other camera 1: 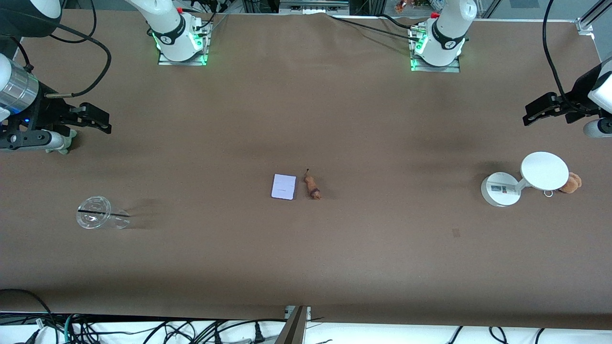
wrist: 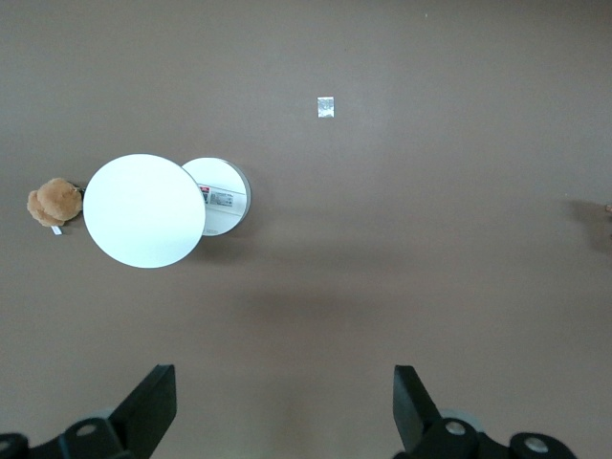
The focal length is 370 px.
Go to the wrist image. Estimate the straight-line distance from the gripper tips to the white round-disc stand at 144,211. 27.5 centimeters.
